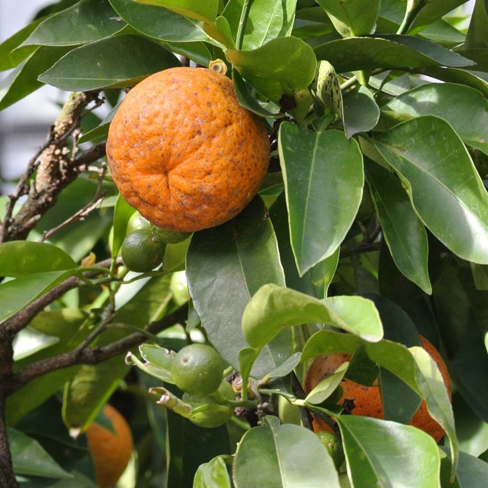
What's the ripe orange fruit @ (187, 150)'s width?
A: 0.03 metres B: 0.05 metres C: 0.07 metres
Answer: C: 0.07 metres
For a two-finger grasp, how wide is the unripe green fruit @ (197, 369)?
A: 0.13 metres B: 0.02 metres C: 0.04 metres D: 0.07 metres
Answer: B: 0.02 metres
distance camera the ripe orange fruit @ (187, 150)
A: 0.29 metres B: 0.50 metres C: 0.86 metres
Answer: B: 0.50 metres
